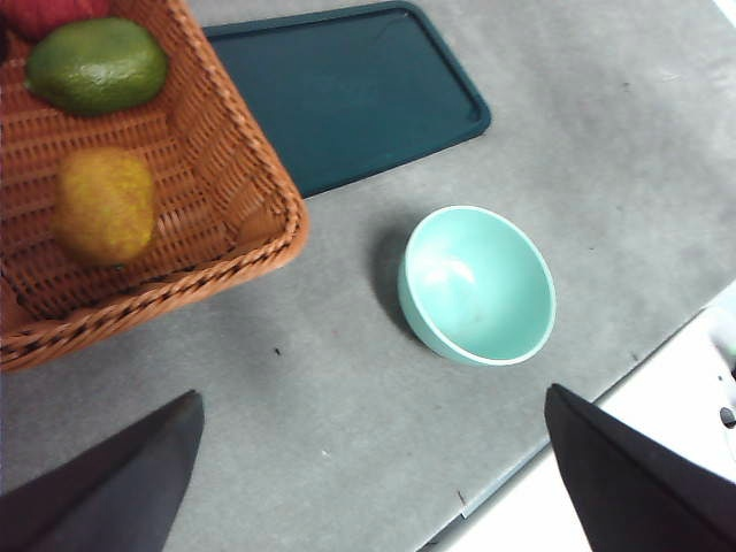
**Question:** Name the horizontal side of the gripper, as seen in the picture, where the yellow-brown fruit near (105, 207) is.
[A] left
[B] right
**Answer:** [A] left

**Question:** Toward which side of the picture must the basket near (220, 173) be pushed to come into line with the gripper?
[A] right
[B] left
**Answer:** [A] right

**Question:** Considering only up and down in the image, which one takes the gripper toward the basket near (220, 173)?
[A] up
[B] down
**Answer:** [A] up

**Question:** gripper goes 30cm forward, fingertips short of the yellow-brown fruit near (105, 207)?
[A] No
[B] Yes
**Answer:** [A] No

